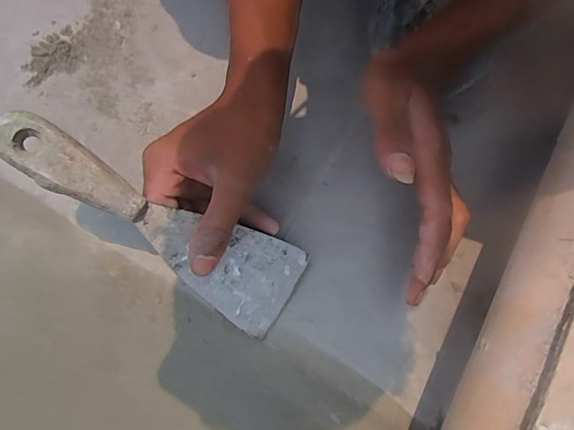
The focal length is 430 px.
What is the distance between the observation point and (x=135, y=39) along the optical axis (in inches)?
15.65

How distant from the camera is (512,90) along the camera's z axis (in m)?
0.369

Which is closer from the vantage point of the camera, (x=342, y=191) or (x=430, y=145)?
(x=430, y=145)

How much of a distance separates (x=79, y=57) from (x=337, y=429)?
37.8 centimetres

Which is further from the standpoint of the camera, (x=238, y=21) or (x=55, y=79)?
(x=55, y=79)

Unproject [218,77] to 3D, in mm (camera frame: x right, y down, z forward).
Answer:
(-62, -124, 383)

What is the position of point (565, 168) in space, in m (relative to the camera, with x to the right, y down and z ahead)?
(0.168, -0.028, 0.260)

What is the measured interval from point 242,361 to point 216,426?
45mm

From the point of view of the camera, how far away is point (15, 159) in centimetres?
23.2

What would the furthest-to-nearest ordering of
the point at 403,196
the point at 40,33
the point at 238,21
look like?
1. the point at 40,33
2. the point at 403,196
3. the point at 238,21

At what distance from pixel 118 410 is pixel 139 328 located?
5.6 centimetres

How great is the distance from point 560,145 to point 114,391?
344 millimetres

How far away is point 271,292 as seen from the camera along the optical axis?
30.6 centimetres

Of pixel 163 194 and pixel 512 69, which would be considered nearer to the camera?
pixel 163 194

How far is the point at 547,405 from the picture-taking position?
193 mm

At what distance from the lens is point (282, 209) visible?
13.32 inches

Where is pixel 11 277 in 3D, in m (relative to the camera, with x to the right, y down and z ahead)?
(-0.210, 0.048, 0.321)

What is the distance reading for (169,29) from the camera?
1.315 feet

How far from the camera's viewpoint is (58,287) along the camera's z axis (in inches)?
12.43

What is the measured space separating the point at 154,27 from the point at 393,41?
0.730 ft

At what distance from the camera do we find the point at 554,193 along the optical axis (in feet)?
0.837

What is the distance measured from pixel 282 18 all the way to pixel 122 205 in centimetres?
16.6

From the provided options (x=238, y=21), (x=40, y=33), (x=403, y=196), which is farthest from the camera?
(x=40, y=33)
